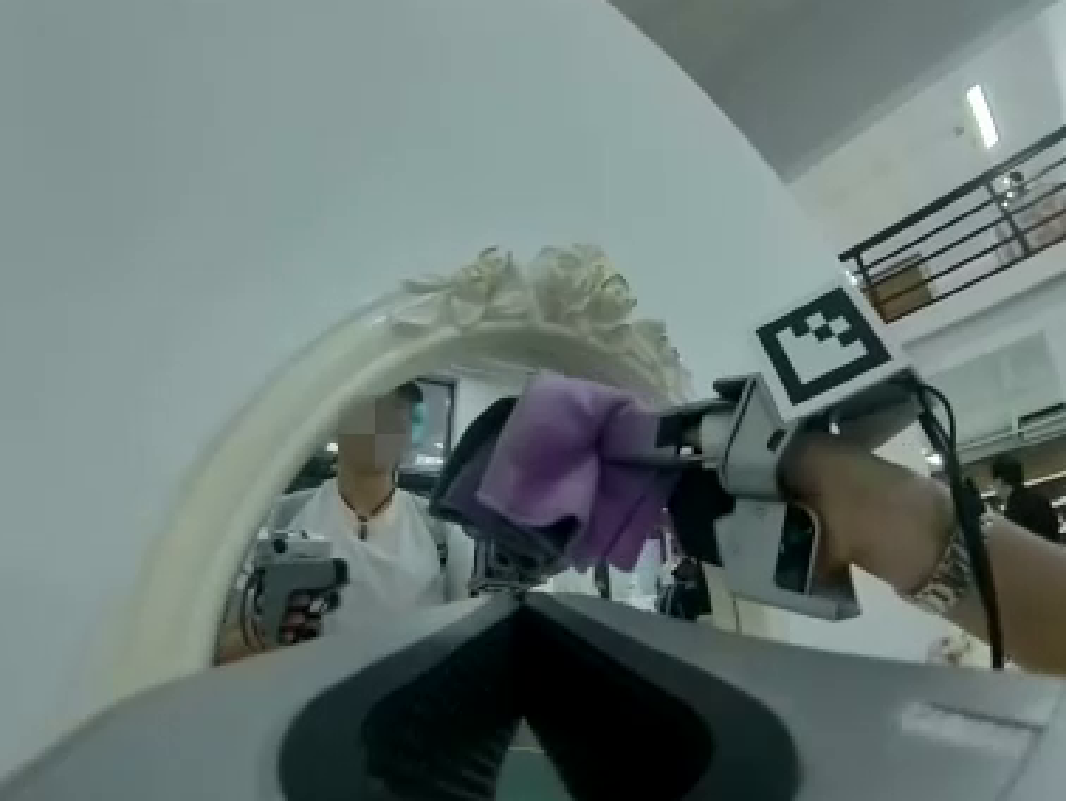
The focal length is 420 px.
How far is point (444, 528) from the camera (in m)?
0.30
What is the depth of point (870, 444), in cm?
18.5
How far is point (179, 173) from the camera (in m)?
0.23
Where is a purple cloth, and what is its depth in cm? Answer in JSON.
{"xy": [568, 441], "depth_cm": 29.2}
